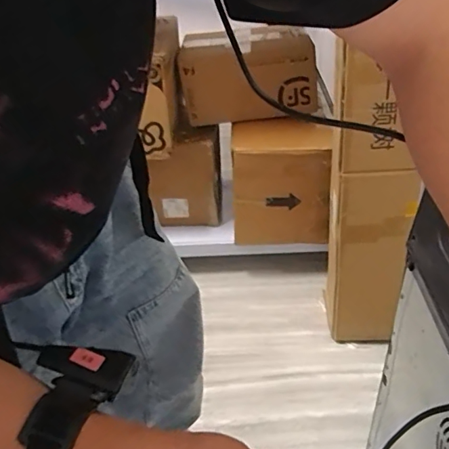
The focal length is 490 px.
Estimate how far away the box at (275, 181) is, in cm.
148.8
